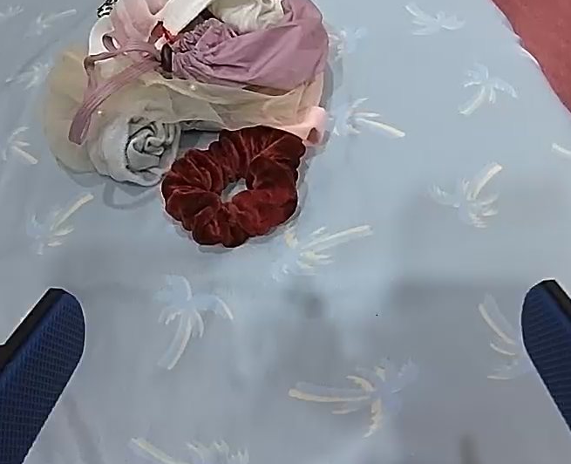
Q1. Tell me if pixel (22, 344) is nearer to the camera than 9 in.
a. Yes
b. No
A1. a

Q2. What's the camera depth reading for pixel (329, 311)?
a. 3.4 in
b. 10.6 in
c. 18.6 in
d. 6.0 in
A2. b

Q3. Of pixel (507, 265) and pixel (445, 153), which sits deeper in the scene?
a. pixel (445, 153)
b. pixel (507, 265)
A3. a

Q4. What distance is pixel (524, 85) from the camera at?
a. 13.3 in
b. 6.4 in
A4. a

Q5. quick check: pixel (410, 321) or pixel (466, 53) closer to cam?
a. pixel (410, 321)
b. pixel (466, 53)
A5. a

